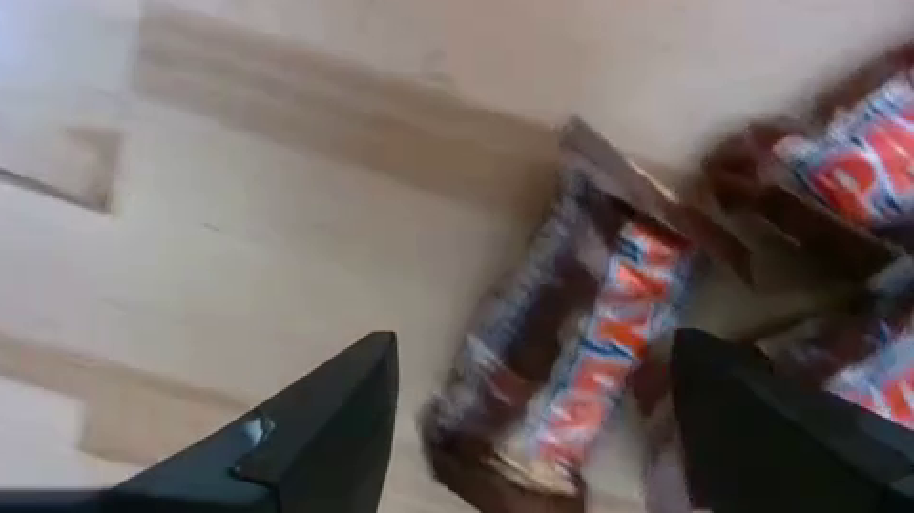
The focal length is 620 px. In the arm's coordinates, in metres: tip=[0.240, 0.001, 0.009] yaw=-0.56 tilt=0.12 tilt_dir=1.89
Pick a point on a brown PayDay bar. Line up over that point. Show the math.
Brown PayDay bar: at (584, 306)
Going straight down, the gripper lands at: (551, 354)
Offset right in the image ~ 0.006 m
Offset up in the image ~ 0.010 m
Image right, in the arm's axes = (cos(yaw), sin(yaw)) = (cos(-0.56), sin(-0.56)) = (0.847, -0.531)
Image up, in the arm's axes = (-sin(yaw), cos(yaw)) = (0.531, 0.847)
Move = offset right * image right + offset up * image up = 0.006 * (0.847, -0.531) + 0.010 * (0.531, 0.847) = (0.010, 0.005) m
Target = tip + move = (0.240, 0.001) + (0.010, 0.005) = (0.250, 0.006) m
Distance to move = sqrt(0.010**2 + 0.005**2) = 0.011 m
Lined up before moving (within 0.02 m)? 0.011 < 0.02, so yes
